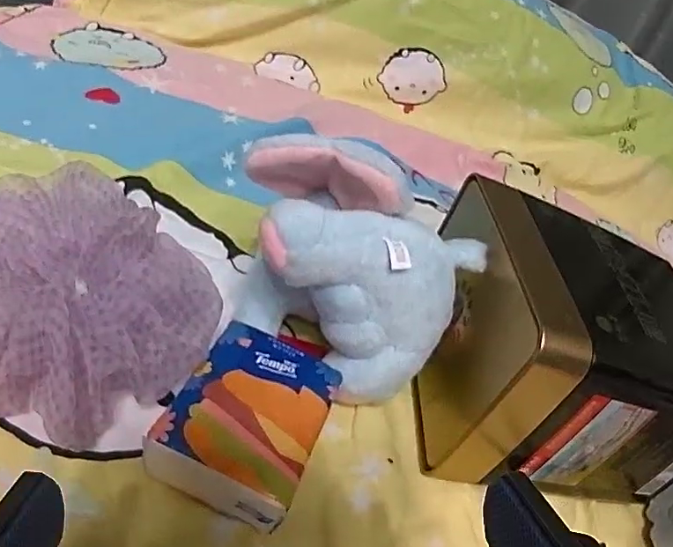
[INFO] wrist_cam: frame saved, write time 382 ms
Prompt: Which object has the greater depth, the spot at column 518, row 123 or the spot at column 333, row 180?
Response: Probably the spot at column 518, row 123.

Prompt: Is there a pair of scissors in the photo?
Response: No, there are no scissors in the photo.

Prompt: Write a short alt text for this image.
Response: A plush toy and a few household items on a bright cartoon-patterned cloth, seen from a gripper's camera.

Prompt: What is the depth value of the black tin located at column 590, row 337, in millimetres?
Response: About 186 mm from the camera.

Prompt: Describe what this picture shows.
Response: A light blue plush toy with pink-lined ears lies on a colourful cartoon-print fabric, with a purple mesh puff, a Tempo packet and a black and gold tin around it.

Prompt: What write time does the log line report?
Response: The log line reports a write time of 382 ms.

